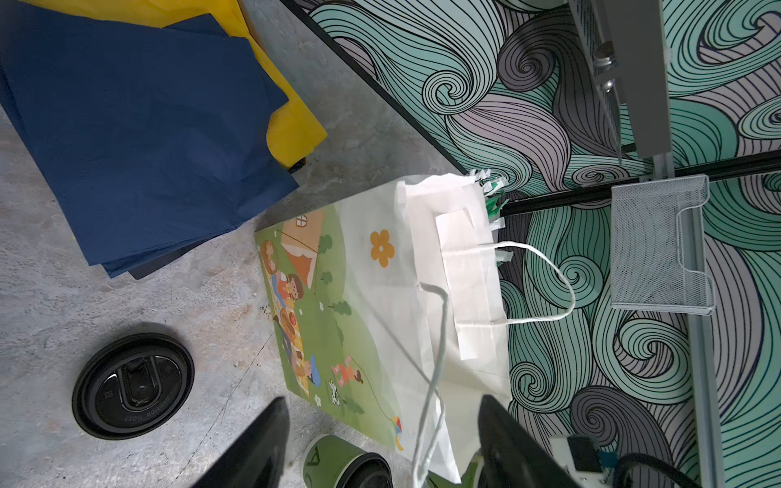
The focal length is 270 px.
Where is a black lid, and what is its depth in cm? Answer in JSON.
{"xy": [134, 383], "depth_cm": 25.9}
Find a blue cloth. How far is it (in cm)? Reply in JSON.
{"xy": [139, 109], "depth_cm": 24.9}
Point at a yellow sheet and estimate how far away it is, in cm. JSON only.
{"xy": [297, 133], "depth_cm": 35.0}
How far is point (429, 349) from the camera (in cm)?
18.5
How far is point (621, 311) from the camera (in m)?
0.66
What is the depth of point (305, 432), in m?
0.40
